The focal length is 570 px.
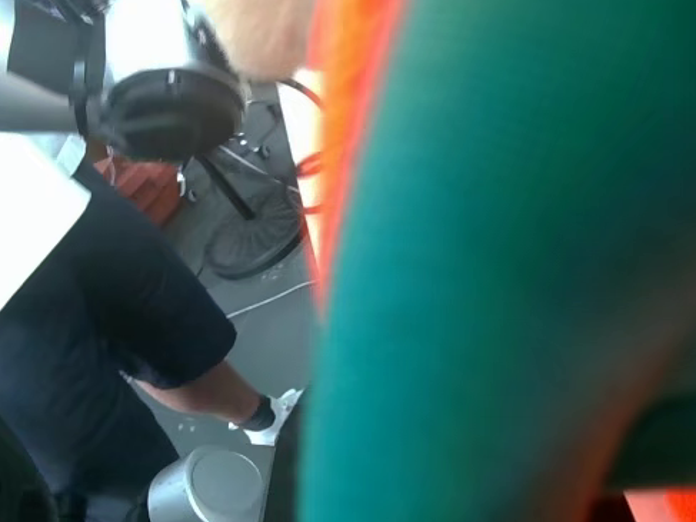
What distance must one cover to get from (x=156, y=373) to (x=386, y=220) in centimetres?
83.6

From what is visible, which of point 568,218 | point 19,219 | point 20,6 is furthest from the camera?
point 19,219

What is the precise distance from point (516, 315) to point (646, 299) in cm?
1.7

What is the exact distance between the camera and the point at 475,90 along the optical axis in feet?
0.20

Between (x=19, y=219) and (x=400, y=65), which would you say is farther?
(x=19, y=219)

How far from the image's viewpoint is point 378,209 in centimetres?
6.5

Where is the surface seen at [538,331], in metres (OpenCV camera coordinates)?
(0.021, 0.008, 0.062)

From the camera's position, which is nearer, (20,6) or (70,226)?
(20,6)

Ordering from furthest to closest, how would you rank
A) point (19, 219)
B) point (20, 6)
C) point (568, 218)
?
point (19, 219), point (20, 6), point (568, 218)

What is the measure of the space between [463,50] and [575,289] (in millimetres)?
30

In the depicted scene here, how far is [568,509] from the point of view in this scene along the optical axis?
0.223 ft

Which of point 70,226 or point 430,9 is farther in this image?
point 70,226

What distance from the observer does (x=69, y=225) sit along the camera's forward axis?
0.67 meters

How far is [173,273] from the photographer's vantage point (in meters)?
0.81

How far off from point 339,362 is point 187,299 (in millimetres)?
788

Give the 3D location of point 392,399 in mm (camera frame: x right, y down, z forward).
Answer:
(5, 16, 64)

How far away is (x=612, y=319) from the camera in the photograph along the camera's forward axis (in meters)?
0.06

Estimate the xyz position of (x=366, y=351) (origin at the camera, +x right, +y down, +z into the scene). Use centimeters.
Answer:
(0.2, 1.1, 6.6)

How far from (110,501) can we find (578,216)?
0.69 meters

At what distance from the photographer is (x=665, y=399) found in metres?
0.07

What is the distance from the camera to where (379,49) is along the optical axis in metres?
0.07

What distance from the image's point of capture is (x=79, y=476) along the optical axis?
63.1cm
